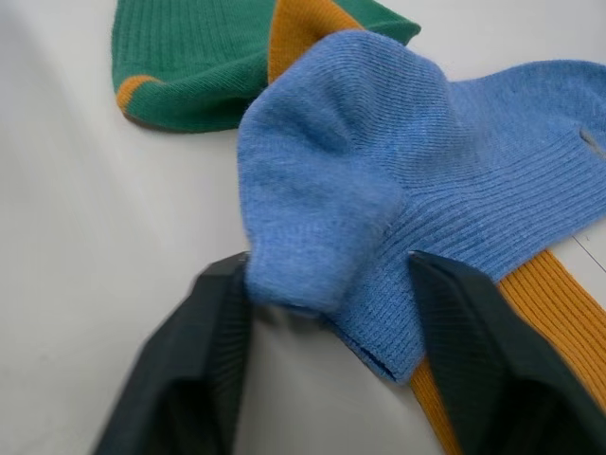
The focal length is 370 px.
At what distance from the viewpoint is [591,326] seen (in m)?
0.111

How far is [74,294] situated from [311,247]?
5.8 cm

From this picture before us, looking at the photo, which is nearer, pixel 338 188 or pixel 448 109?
pixel 338 188

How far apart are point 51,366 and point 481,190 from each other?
129 millimetres

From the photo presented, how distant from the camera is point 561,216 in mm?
131

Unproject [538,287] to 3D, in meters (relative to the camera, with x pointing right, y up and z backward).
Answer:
(0.074, -0.019, -0.115)

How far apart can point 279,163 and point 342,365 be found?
53mm

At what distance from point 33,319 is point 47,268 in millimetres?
13

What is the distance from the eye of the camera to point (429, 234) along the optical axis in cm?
10.6

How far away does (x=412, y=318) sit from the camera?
0.097m

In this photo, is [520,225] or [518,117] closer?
[520,225]

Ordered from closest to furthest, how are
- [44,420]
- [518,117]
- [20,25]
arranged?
1. [44,420]
2. [20,25]
3. [518,117]

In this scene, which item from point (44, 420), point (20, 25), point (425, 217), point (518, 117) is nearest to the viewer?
point (44, 420)

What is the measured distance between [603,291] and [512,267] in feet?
0.141

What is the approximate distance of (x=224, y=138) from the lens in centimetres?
12.2

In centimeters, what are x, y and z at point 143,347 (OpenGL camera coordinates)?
(-2.8, -2.1, -6.5)

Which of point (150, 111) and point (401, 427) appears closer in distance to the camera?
point (401, 427)

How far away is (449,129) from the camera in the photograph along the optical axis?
11.4cm

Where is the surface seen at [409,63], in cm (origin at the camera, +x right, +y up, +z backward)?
(3.2, 4.8, -10.9)

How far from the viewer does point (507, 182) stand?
12.9cm

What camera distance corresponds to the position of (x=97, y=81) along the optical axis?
0.401ft

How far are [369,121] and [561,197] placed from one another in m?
0.085

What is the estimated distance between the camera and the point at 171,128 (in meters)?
0.119
